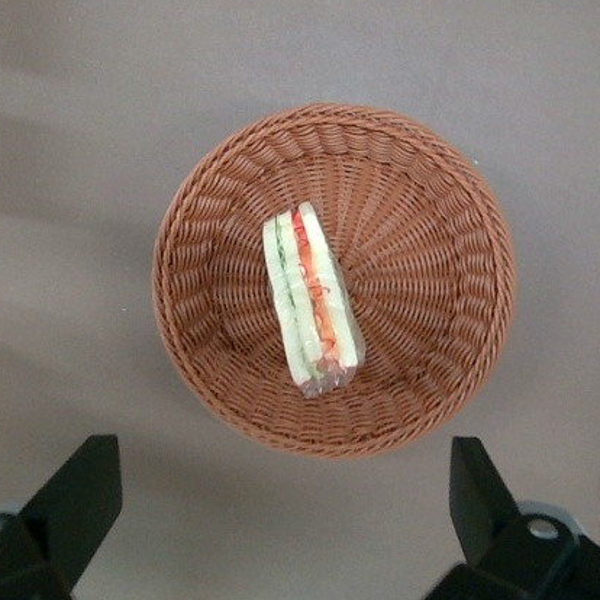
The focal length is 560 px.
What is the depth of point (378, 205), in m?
0.481
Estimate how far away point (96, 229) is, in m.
0.504
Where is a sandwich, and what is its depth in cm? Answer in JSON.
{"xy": [312, 296], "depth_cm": 41.6}
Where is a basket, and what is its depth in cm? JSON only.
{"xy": [444, 197], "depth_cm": 47.0}
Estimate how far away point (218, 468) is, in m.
0.544
